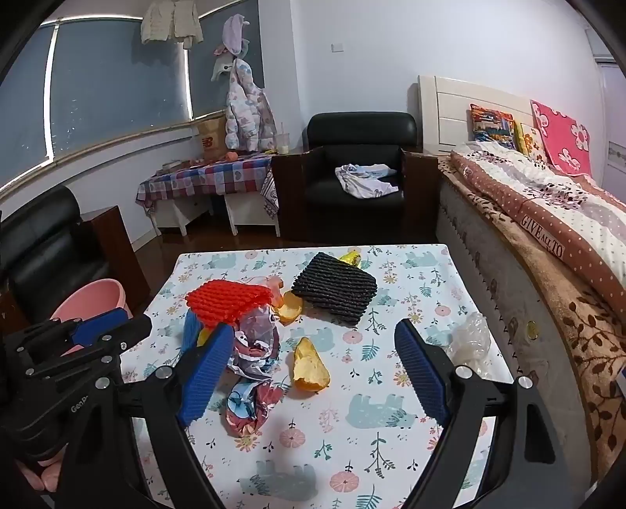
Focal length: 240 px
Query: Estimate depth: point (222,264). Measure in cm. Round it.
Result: 42
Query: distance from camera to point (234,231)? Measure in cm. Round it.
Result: 169
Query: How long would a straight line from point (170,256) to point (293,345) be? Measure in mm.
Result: 1632
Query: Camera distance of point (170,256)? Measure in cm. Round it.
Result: 154
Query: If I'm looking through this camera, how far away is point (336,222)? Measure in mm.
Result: 1334
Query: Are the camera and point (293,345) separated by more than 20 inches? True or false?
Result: False
